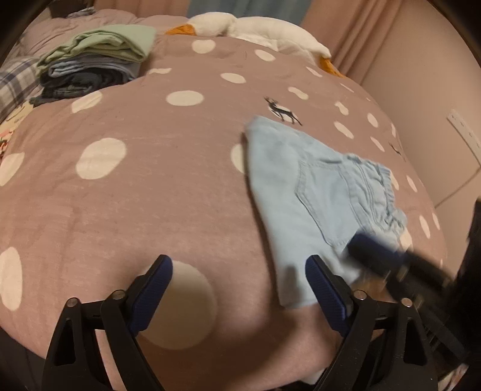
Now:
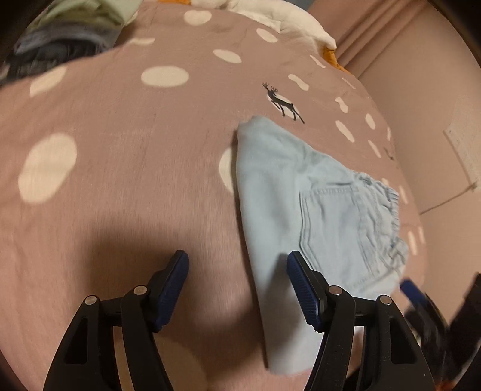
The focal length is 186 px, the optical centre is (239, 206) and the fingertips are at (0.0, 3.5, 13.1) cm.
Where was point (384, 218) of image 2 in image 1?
[375, 188]
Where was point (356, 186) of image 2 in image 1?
[343, 164]
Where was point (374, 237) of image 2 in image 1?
[367, 205]
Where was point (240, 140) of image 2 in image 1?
[247, 135]
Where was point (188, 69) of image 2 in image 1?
[202, 92]
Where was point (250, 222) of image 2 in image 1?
[258, 190]
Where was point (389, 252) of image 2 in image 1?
[385, 219]
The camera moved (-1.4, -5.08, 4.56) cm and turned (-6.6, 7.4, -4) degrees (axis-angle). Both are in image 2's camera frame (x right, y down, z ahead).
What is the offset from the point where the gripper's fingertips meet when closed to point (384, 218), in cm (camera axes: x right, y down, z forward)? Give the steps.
Same point in image 1: (375, 188)
Lens distortion: too large to triangulate
Depth ≈ 18.8 cm
Right of the camera ≈ 19.0 cm
Down from the camera ≈ 1.6 cm
From the fingertips = (right, down, depth) - fingertips = (19.0, 1.6, 18.8) - (0.0, 3.5, 13.1) = (19.0, -1.9, 5.7) cm
If I closed now, would that point be between the fingertips? no
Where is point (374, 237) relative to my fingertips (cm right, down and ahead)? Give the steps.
Same point in image 1: (367, 205)
Lens distortion: too large to triangulate
Depth ≈ 17.5 cm
Right of the camera ≈ 15.9 cm
Down from the camera ≈ 3.7 cm
From the fingertips = (right, down, depth) - fingertips = (15.9, 3.7, 17.5) - (0.0, 3.5, 13.1) = (15.9, 0.2, 4.4) cm
If I closed now, would that point be between the fingertips? no
